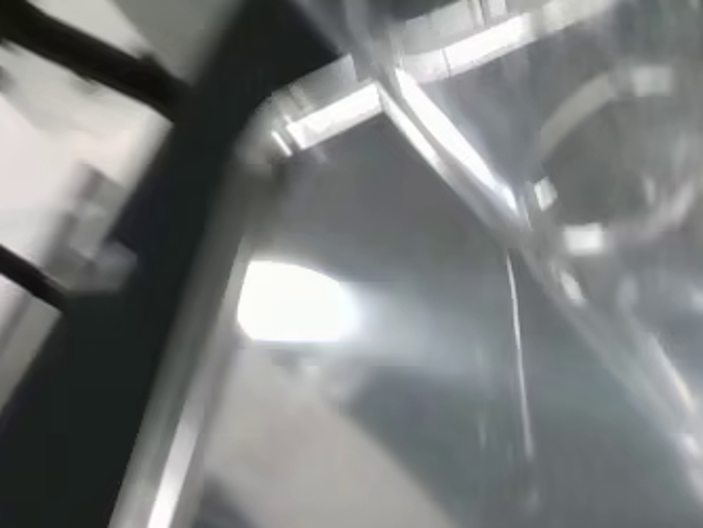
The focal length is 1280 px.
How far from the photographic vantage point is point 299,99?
51.5 cm

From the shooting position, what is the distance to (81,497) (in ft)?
1.44

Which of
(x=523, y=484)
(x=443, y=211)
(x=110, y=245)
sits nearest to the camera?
(x=523, y=484)

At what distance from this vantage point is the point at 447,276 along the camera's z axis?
1.234 ft

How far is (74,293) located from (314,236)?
150mm

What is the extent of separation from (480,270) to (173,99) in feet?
1.05

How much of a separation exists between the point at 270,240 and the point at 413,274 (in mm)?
87

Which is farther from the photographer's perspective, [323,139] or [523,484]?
[323,139]

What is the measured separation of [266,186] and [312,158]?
0.072 ft

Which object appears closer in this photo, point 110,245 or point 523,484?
point 523,484

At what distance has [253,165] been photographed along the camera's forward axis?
0.50 meters

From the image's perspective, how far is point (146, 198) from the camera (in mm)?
557

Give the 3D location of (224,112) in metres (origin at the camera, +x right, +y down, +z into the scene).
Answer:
(-0.055, -0.065, 0.559)

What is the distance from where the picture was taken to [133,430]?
44.4 cm

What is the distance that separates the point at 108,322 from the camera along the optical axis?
507mm

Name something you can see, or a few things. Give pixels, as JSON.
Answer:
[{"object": "shiny pan", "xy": [363, 524]}, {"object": "beaker", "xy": [626, 188]}]

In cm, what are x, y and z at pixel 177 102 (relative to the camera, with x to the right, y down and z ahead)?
(-8.1, -7.5, 60.3)

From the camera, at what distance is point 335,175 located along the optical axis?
1.506 ft
